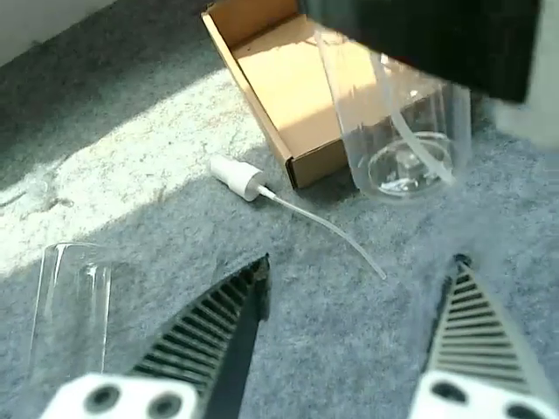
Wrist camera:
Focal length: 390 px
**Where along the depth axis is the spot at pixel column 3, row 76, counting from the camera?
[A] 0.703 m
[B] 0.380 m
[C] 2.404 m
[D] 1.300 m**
[B] 0.380 m

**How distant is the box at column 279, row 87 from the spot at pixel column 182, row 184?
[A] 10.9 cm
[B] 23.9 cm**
[A] 10.9 cm

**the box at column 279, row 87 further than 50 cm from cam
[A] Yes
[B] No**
[B] No

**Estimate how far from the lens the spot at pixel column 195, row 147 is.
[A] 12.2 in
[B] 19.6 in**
[A] 12.2 in

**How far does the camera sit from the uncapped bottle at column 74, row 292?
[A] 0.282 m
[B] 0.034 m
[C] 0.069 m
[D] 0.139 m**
[A] 0.282 m

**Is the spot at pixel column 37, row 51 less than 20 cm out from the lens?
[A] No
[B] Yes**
[A] No

